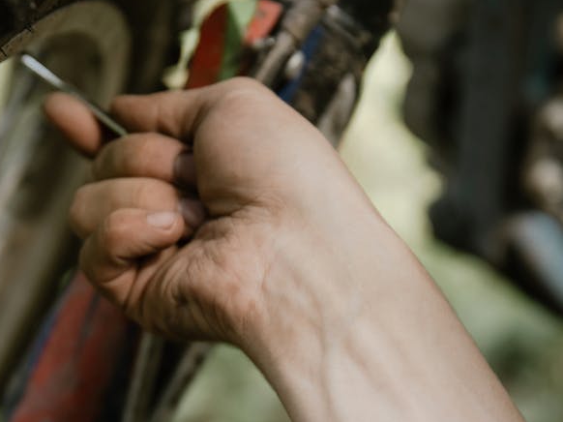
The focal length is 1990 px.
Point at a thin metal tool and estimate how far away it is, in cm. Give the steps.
Position in the image: (72, 91)
Edge pixels: (20, 54), (126, 133)
Size in the image = √((126 − 20)² + (133 − 54)²) = 132 px
Physical size ≈ 4.5 cm
Distance from the camera = focal length × physical size / size in the image = 1990 × 4.5 / 132 = 67.8 cm
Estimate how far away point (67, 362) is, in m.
0.733
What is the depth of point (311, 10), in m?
0.661
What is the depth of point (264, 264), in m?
0.628
